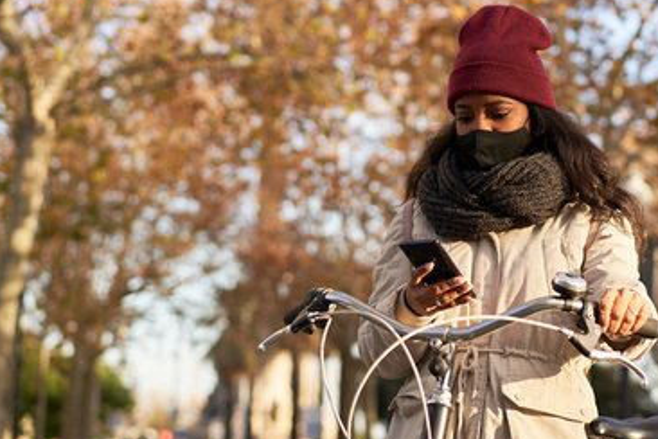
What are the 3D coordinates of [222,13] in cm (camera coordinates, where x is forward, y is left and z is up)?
(2402, 149, 288)

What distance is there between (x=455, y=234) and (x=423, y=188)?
19cm

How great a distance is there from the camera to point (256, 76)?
23.1 m

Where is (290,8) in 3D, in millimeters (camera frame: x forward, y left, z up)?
(23741, 535, 2927)

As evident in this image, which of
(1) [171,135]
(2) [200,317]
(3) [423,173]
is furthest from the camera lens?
(2) [200,317]

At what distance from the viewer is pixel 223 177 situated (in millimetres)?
37081

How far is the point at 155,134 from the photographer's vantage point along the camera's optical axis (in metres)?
31.9

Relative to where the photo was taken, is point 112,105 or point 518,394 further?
point 112,105

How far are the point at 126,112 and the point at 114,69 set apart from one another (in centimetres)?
163

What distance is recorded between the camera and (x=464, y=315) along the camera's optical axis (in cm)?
401

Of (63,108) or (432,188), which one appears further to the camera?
(63,108)

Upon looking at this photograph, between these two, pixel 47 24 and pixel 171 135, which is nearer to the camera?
pixel 47 24

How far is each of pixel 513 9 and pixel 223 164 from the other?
104 feet

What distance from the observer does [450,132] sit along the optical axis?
442 cm

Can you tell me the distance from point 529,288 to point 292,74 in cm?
1873

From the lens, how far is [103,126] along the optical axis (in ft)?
104

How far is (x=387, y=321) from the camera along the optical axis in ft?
12.0

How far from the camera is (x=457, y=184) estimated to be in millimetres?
4089

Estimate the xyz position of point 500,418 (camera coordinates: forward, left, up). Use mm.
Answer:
(3881, -390, -452)

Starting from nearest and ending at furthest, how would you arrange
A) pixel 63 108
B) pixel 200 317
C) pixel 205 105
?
pixel 63 108, pixel 205 105, pixel 200 317

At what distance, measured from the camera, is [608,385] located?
56.4m

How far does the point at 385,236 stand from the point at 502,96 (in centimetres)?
49

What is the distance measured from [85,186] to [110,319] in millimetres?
5287
